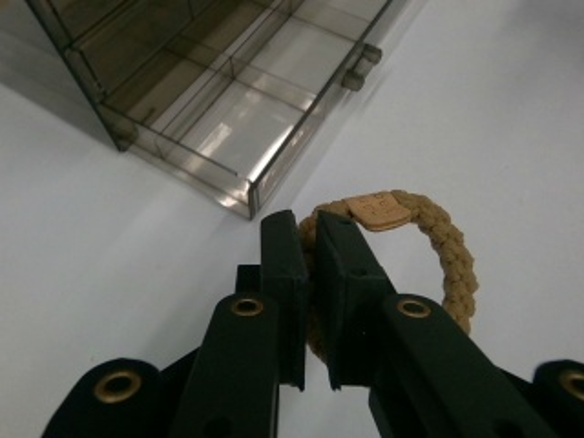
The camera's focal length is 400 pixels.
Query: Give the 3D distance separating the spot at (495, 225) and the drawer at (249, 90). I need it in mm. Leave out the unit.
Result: 166
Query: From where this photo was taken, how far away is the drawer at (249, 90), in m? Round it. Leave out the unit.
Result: 0.26
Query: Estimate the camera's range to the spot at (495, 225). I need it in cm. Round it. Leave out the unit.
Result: 22
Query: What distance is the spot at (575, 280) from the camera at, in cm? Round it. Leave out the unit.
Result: 20
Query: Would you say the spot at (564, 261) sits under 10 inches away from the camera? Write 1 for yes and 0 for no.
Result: 1
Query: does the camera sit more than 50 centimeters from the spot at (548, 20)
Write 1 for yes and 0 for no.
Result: 0
